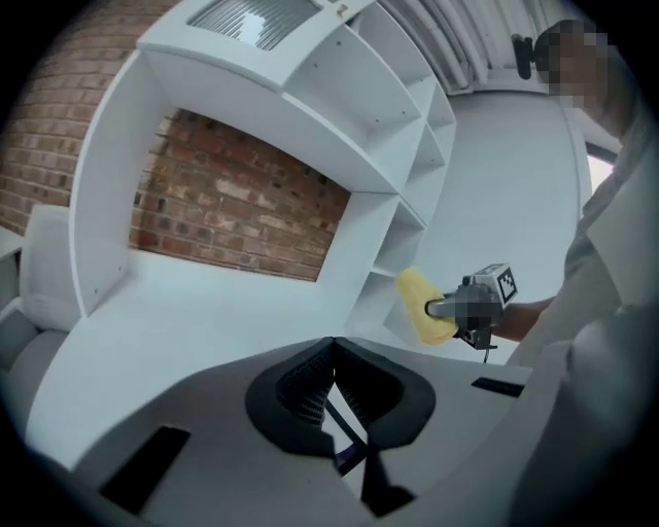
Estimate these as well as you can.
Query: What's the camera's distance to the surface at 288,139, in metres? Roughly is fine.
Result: About 0.34 metres.
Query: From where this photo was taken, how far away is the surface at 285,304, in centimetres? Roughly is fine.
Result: Roughly 56 centimetres.
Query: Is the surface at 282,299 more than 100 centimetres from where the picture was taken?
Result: No
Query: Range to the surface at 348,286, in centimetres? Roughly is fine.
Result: Somewhere near 53 centimetres.
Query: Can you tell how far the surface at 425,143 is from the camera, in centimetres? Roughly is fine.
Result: 49 centimetres from the camera.
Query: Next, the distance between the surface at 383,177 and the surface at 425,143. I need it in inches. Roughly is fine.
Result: It's about 15 inches.
